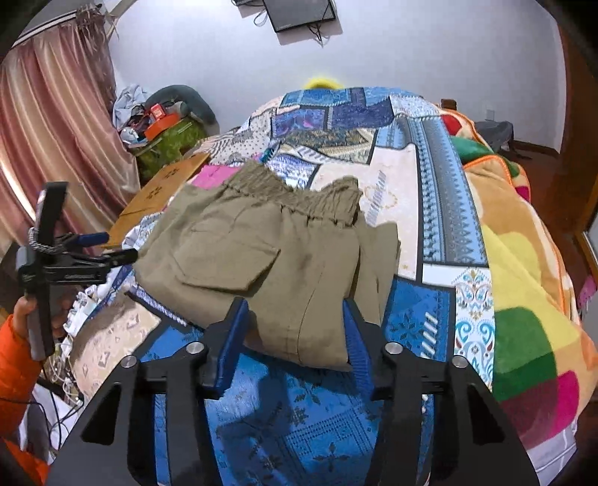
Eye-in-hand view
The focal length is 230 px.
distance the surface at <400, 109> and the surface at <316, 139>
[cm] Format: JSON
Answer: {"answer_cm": 26.5}
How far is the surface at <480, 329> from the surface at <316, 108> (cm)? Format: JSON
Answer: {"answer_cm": 74.4}
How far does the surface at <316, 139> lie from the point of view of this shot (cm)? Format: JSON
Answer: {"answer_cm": 41.4}
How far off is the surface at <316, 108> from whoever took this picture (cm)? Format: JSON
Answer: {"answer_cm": 65.9}
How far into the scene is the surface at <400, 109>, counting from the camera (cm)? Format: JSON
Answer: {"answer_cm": 45.5}
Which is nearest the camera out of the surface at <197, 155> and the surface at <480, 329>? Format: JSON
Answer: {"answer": "surface at <480, 329>"}
